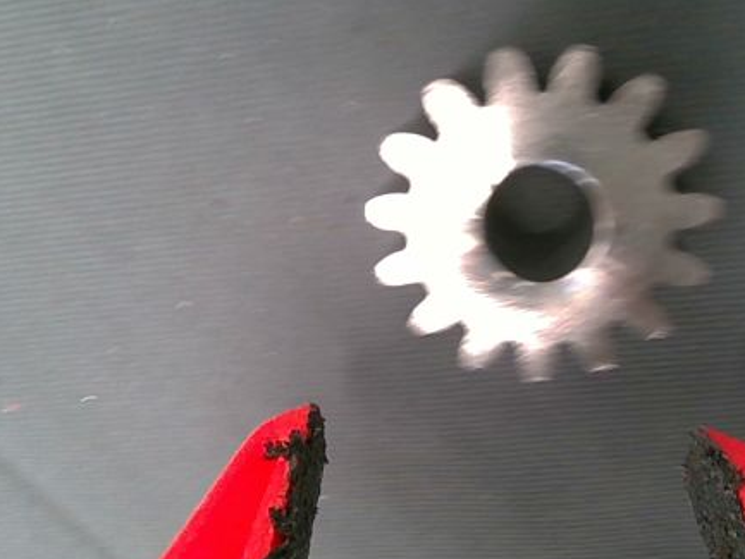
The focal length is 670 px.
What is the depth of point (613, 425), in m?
0.12
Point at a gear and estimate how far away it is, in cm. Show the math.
Position in the image: (539, 219)
Opposite edges: (516, 50), (566, 342)
Size in pixels = √((566 − 516)² + (342 − 50)²) = 296 px
Actual size ≈ 3.6 cm
Distance = focal length × actual size / size in pixels = 670 × 3.6 / 296 = 8.1 cm
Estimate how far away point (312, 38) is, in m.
0.10
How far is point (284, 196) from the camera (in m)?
0.11
